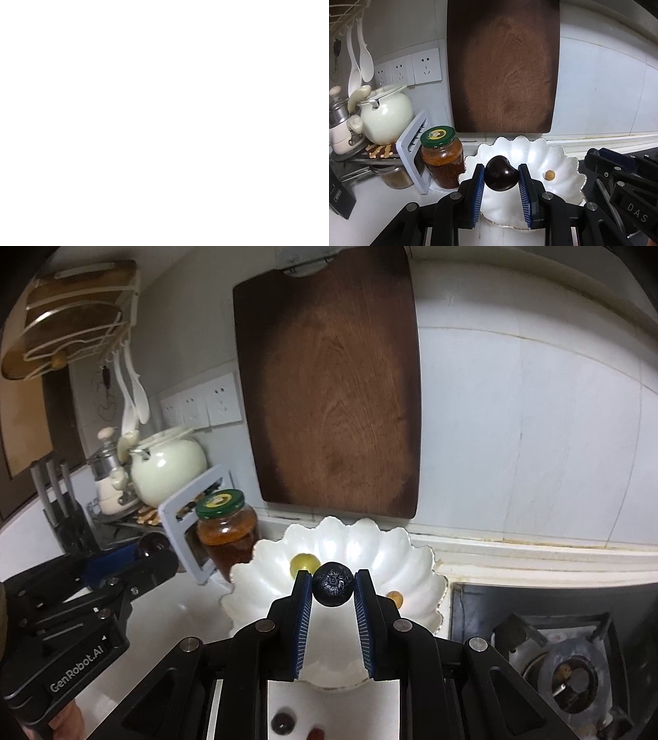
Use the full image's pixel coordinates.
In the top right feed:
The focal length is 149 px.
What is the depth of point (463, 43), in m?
0.292
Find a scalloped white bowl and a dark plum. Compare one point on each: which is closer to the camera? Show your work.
Scalloped white bowl: at (561, 159), depth ≈ 37.5 cm
Dark plum: at (501, 173), depth ≈ 10.9 cm
Comparison: 10.9 < 37.5
Answer: dark plum
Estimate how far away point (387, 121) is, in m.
0.263
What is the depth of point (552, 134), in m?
0.449
